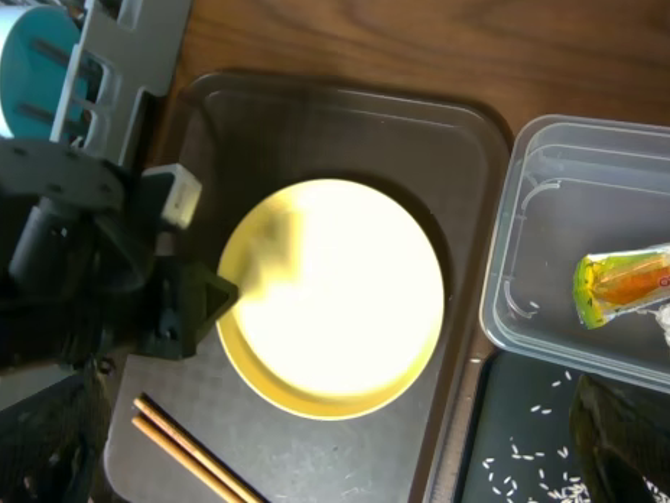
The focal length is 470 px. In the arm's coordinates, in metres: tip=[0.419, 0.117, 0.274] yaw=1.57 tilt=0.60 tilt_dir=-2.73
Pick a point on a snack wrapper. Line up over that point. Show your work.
Snack wrapper: pixel (624, 279)
Spot straight below the gripper: (429, 329)
Gap right in the picture: about 0.128 m
Gap up in the picture: about 0.037 m
Picture right, in the arm's axes = (cos(yaw), sin(yaw)) = (cos(1.57), sin(1.57)) = (0.001, 1.000)
Picture up, in the arm's axes = (-sin(yaw), cos(yaw)) = (-1.000, 0.001)
Move = gap right * picture right + gap up * picture up = 0.128 * (0.001, 1.000) + 0.037 * (-1.000, 0.001) = (-0.037, 0.128) m
Goal = tip + move = (0.419, 0.117) + (-0.037, 0.128) = (0.382, 0.245) m
Length of the move = sqrt((-0.037)^2 + 0.128^2) = 0.133 m
Already lined up (within 0.02 m)? 0.133 >= 0.02, so no
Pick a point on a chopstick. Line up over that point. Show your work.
Chopstick: pixel (175, 437)
Spot straight below the gripper: (429, 329)
Gap right in the picture: about -0.221 m
Gap up in the picture: about -0.100 m
Picture right, in the arm's axes = (cos(yaw), sin(yaw)) = (cos(1.57), sin(1.57)) = (0.001, 1.000)
Picture up, in the arm's axes = (-sin(yaw), cos(yaw)) = (-1.000, 0.001)
Move = gap right * picture right + gap up * picture up = -0.221 * (0.001, 1.000) + (-0.100) * (-1.000, 0.001) = (0.100, -0.221) m
Goal = tip + move = (0.419, 0.117) + (0.100, -0.221) = (0.519, -0.104) m
Length of the move = sqrt(0.100^2 + (-0.221)^2) = 0.243 m
Already lined up (within 0.02 m)? 0.243 >= 0.02, so no
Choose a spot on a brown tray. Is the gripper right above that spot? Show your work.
Brown tray: pixel (277, 132)
Spot straight below the gripper: (429, 329)
Gap right in the picture: about -0.130 m
Gap up in the picture: about 0.167 m
Picture right, in the arm's axes = (cos(yaw), sin(yaw)) = (cos(1.57), sin(1.57)) = (0.001, 1.000)
Picture up, in the arm's axes = (-sin(yaw), cos(yaw)) = (-1.000, 0.001)
Move = gap right * picture right + gap up * picture up = -0.130 * (0.001, 1.000) + 0.167 * (-1.000, 0.001) = (-0.167, -0.130) m
Goal = tip + move = (0.419, 0.117) + (-0.167, -0.130) = (0.252, -0.013) m
Length of the move = sqrt((-0.167)^2 + (-0.130)^2) = 0.212 m
Lined up (within 0.02 m)? 0.212 >= 0.02, so no
